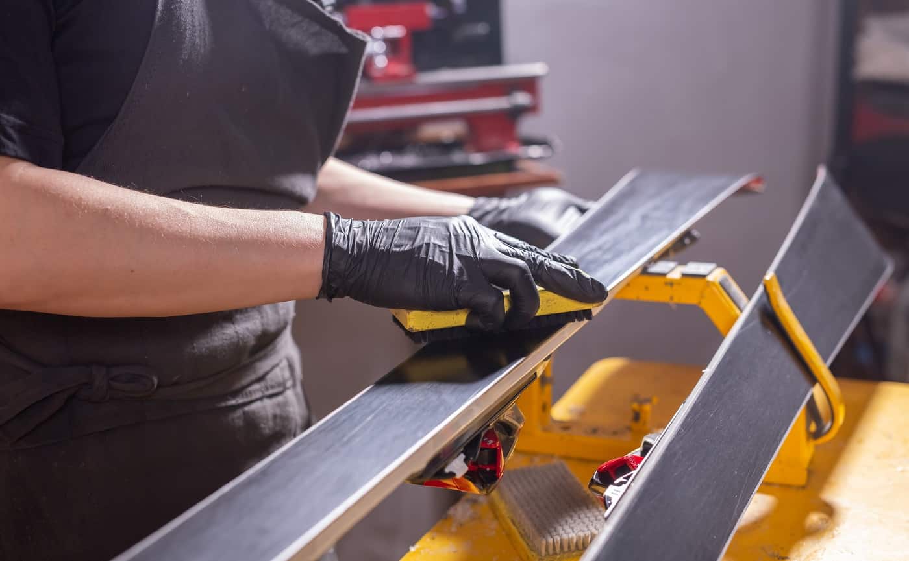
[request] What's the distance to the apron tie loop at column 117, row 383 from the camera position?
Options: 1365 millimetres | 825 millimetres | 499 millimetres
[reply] 825 millimetres
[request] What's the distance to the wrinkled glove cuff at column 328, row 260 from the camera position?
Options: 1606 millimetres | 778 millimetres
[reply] 778 millimetres
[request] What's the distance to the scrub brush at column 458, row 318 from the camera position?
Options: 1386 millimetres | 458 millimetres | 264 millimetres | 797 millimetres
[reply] 797 millimetres
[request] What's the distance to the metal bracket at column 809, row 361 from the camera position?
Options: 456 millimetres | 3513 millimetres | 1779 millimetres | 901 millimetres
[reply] 901 millimetres
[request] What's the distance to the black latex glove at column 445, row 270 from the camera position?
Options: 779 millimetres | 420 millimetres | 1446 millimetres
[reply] 779 millimetres
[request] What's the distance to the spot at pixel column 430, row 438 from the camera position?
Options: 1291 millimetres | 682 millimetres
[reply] 682 millimetres
